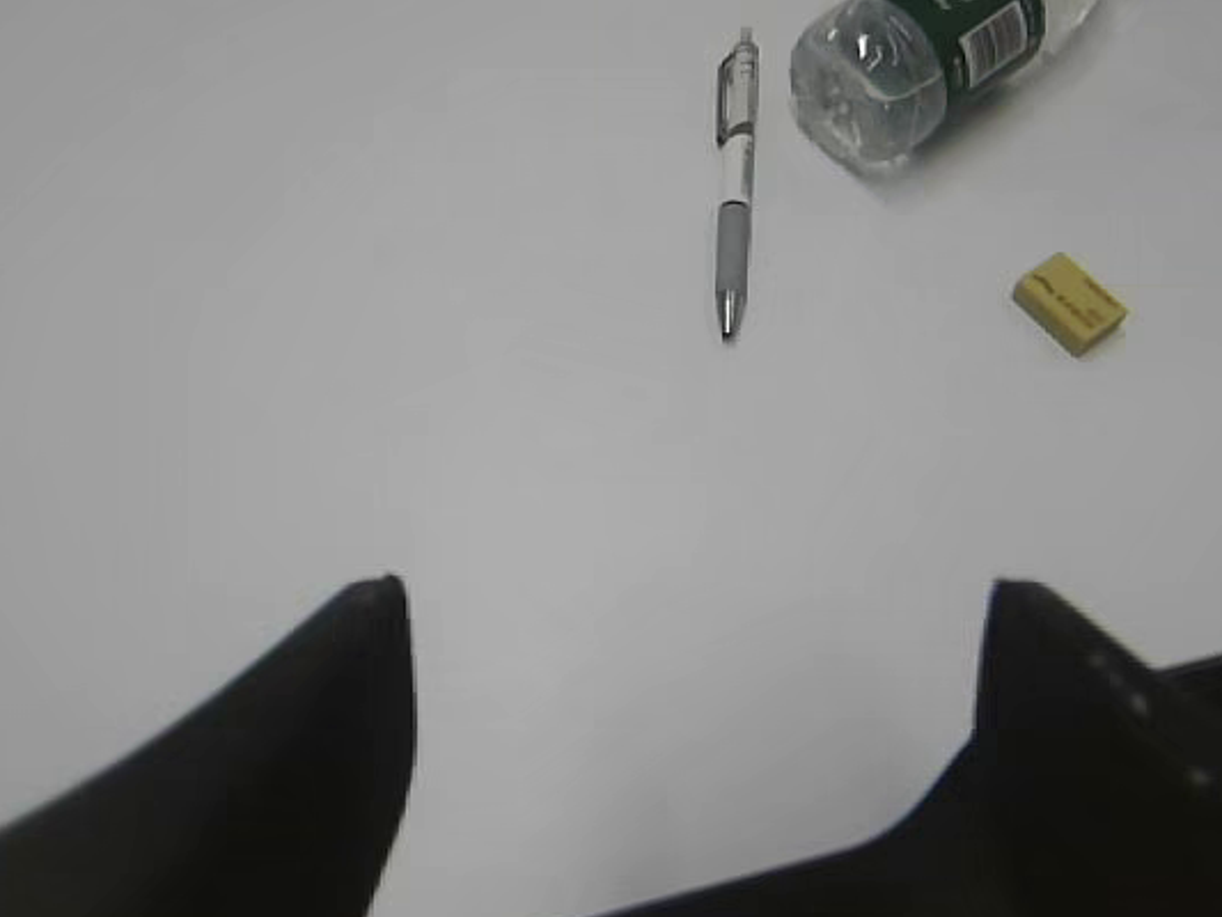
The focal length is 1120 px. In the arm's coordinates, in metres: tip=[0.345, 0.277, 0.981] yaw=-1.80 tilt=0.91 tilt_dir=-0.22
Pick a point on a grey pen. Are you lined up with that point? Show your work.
Grey pen: at (734, 218)
Going straight down, the gripper lands at: (682, 890)
Gap right in the image ≈ 0.018 m
Gap up in the image ≈ 0.221 m
Image right, in the arm's axes = (cos(yaw), sin(yaw)) = (cos(-1.80), sin(-1.80)) = (-0.227, -0.974)
Image up, in the arm's axes = (-sin(yaw), cos(yaw)) = (0.974, -0.227)
Move = gap right × image right + gap up × image up = 0.018 × (-0.227, -0.974) + 0.221 × (0.974, -0.227) = (0.211, -0.068) m
New position = tip + move = (0.345, 0.277) + (0.211, -0.068) = (0.556, 0.209) m
Length of the move = √(0.211² + (-0.068)²) = 0.222 m
Lined up (within 0.02 m)? 0.222 ≥ 0.02, so no
